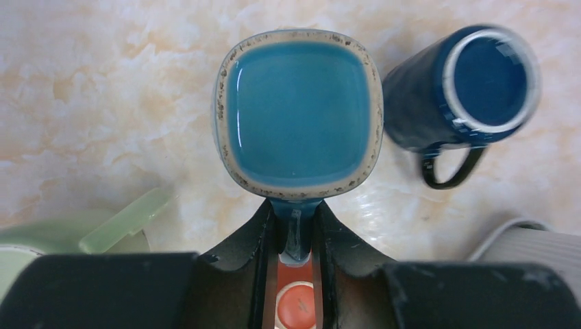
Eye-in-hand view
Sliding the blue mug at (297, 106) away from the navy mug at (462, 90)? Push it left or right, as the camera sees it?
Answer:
left
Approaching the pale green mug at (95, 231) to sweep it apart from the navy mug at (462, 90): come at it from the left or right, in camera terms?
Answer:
right
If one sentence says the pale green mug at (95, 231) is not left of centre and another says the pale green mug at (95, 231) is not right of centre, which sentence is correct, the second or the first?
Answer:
the second
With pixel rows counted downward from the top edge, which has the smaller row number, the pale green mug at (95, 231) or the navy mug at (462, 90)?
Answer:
the navy mug
